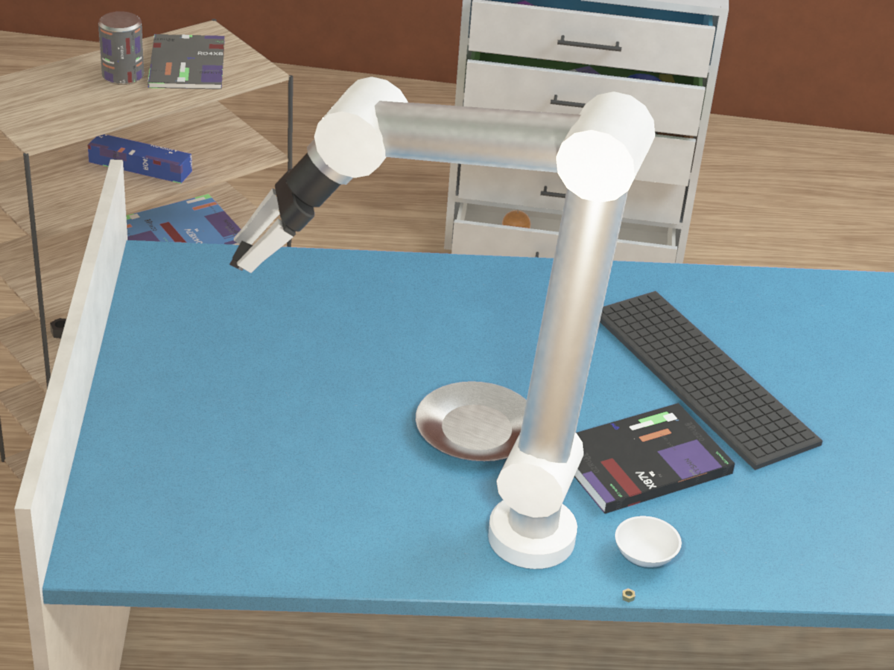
Query: Tell me the distance from the camera to the nut @ x=629, y=593. Round it.
Result: Roughly 2.2 m.
Query: Tell me the distance from the camera to the book @ x=647, y=458. Round it.
Result: Roughly 2.4 m.
Query: Tell me the distance from the camera to the spot at x=734, y=394. Round it.
Result: Roughly 2.6 m.
Query: Tell me the distance from the camera to the bowl @ x=647, y=541. Round it.
Result: Roughly 2.3 m.
Query: Tell me the distance from the camera to the spot at x=198, y=409. Round it.
Result: Roughly 2.5 m.
